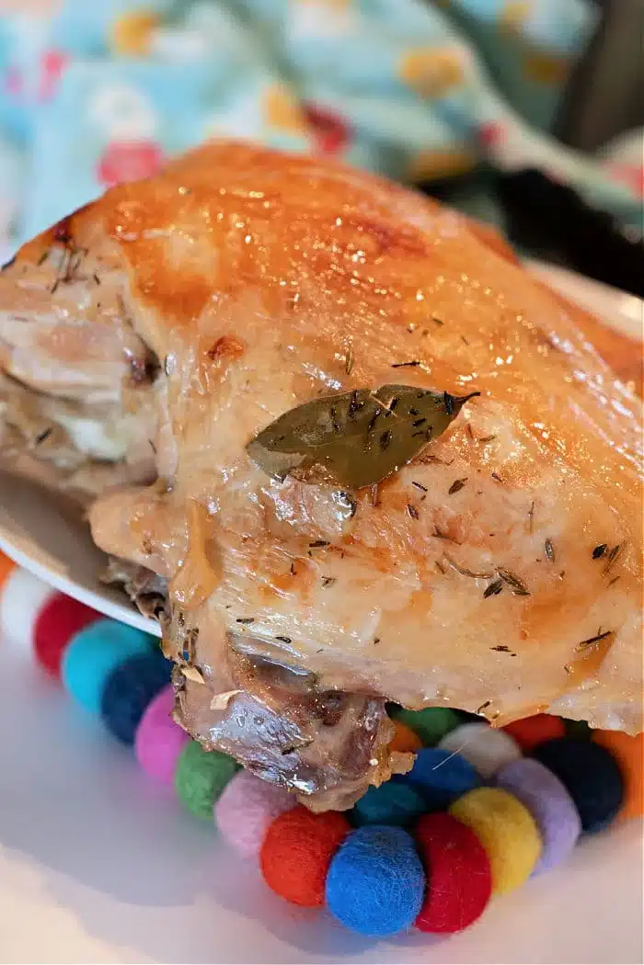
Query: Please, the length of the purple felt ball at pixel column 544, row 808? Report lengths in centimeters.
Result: approximately 2.2 cm
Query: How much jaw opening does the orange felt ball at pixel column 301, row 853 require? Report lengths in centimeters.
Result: approximately 1.8 cm
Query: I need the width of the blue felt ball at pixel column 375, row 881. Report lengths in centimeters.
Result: approximately 2.2 cm
